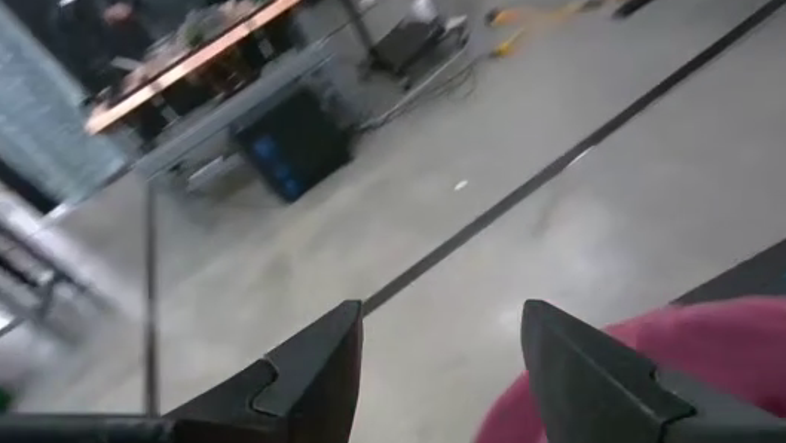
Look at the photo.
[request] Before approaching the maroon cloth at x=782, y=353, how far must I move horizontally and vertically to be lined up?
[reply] 5 inches right and 2 inches down in the end effector's frame.
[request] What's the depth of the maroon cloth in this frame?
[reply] Approximately 7 inches.
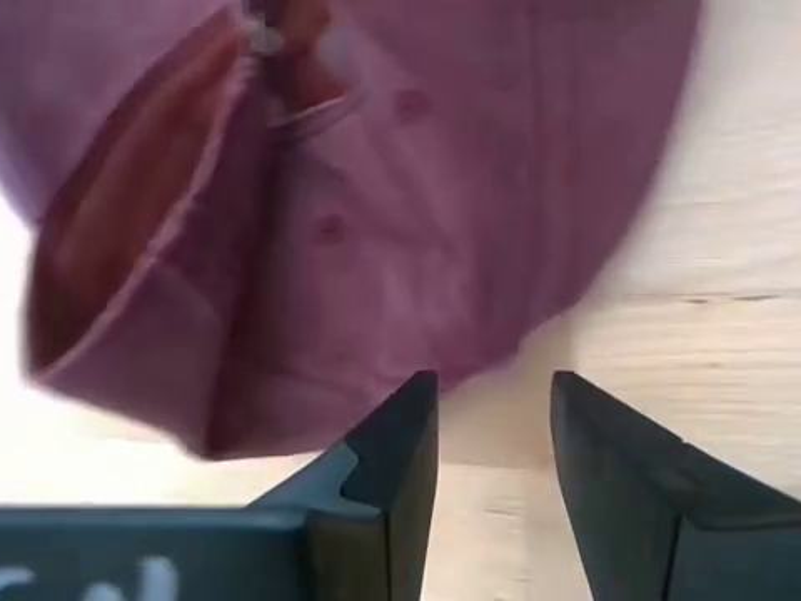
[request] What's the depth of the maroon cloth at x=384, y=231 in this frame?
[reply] Approximately 6 inches.
